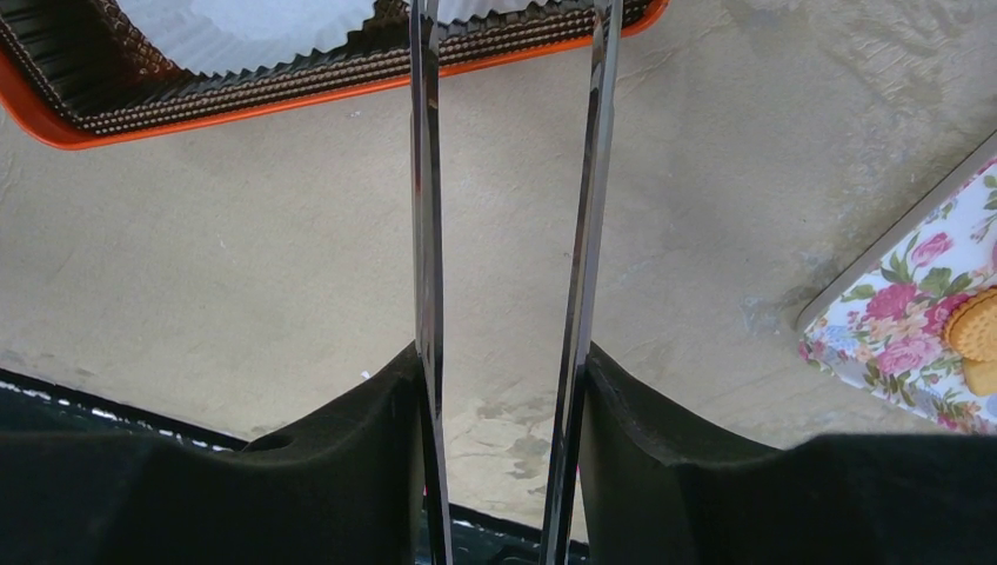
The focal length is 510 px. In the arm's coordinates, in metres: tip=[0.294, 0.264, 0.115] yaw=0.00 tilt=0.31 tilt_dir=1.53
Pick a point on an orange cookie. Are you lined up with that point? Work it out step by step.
Orange cookie: pixel (970, 326)
Where the gripper would land: (501, 199)
Offset right in the picture ≈ 0.251 m
Offset up in the picture ≈ -0.070 m
Picture right, in the arm's axes = (cos(yaw), sin(yaw)) = (cos(0.00), sin(0.00)) = (1.000, 0.000)
Picture up, in the arm's axes = (-sin(yaw), cos(yaw)) = (0.000, 1.000)
Move = offset right × picture right + offset up × picture up = 0.251 × (1.000, 0.000) + (-0.070) × (0.000, 1.000) = (0.251, -0.070) m
Goal = tip + move = (0.294, 0.264) + (0.251, -0.070) = (0.545, 0.194) m
Length of the move = √(0.251² + (-0.070)²) = 0.261 m
Lined up (within 0.02 m)? 0.261 ≥ 0.02, so no
